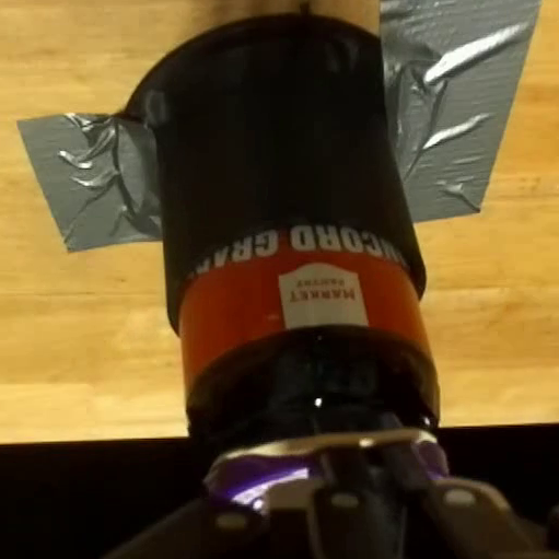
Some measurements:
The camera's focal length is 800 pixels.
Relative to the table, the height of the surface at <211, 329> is 93mm.
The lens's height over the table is 202mm.
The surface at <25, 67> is 0mm above the table.
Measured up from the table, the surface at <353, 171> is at 48mm.
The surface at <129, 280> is 0mm above the table.
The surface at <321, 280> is 87mm above the table.
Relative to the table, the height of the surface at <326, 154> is 44mm.
